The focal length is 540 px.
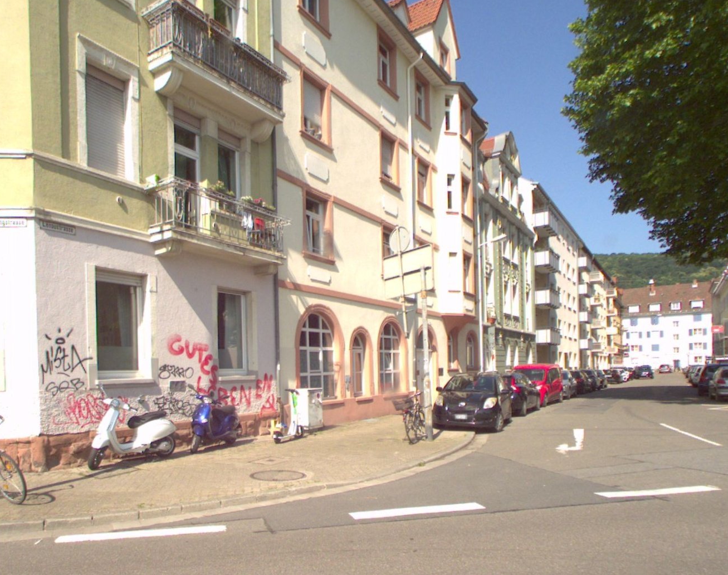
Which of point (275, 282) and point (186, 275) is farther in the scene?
point (275, 282)

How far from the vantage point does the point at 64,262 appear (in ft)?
28.5

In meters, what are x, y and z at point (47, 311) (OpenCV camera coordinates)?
(-5.21, 0.35, 8.27)

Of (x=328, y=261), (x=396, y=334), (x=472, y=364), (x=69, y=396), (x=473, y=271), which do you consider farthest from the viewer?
(x=472, y=364)

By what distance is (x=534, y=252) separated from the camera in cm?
4143

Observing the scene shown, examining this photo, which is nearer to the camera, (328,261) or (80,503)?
(80,503)

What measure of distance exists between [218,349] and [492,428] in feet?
23.7

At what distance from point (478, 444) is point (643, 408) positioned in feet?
36.4

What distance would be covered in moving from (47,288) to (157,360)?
8.39 feet

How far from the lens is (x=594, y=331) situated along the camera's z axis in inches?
2681

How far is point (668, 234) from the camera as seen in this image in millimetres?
30621

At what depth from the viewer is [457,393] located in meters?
14.3

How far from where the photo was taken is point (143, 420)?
882 centimetres

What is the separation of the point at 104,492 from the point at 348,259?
38.4 ft

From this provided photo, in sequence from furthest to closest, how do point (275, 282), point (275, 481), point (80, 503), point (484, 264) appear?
point (484, 264) > point (275, 282) > point (275, 481) > point (80, 503)

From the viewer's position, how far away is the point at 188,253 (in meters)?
11.3

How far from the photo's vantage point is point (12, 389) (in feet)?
25.7

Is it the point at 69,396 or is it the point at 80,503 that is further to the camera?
the point at 69,396

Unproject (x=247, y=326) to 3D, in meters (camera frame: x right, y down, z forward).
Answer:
(-2.90, 0.92, 12.98)

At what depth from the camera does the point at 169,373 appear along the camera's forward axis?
34.1 ft

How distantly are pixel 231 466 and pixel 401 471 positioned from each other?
2.83 m

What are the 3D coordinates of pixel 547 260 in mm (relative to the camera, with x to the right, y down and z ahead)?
(12533, -1619, 41161)

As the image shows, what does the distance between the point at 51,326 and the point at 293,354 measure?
6.81m
